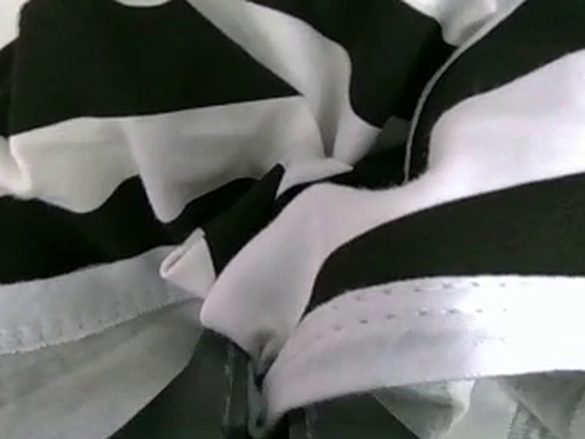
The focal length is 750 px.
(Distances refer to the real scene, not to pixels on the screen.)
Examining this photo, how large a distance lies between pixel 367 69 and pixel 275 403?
0.190 feet

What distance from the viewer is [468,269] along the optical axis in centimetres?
10.1

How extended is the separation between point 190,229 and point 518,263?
0.056 m

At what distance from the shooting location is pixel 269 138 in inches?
5.07

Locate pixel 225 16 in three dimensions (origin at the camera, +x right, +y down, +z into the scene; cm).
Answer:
(-1.1, -3.5, 12.8)

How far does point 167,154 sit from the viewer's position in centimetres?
12.6

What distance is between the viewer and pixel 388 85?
0.412 ft

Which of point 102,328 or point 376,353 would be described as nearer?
point 376,353

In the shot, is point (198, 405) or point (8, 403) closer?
point (198, 405)

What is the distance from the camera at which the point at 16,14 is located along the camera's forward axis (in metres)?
0.126

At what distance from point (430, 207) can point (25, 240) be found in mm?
72

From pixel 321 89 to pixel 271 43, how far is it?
1.2 cm

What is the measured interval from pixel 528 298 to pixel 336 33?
5.5 cm

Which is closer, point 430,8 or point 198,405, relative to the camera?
point 198,405

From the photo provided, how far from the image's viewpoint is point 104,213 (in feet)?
0.433

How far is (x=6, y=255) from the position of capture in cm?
13.2

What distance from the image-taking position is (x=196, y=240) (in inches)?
4.94

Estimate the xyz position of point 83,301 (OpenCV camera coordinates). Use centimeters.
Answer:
(-3.7, 1.5, 13.3)

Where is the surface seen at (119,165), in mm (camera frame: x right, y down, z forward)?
(-30, -9, 128)

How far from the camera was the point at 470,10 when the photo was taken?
124 millimetres

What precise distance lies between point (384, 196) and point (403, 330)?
2.0 cm
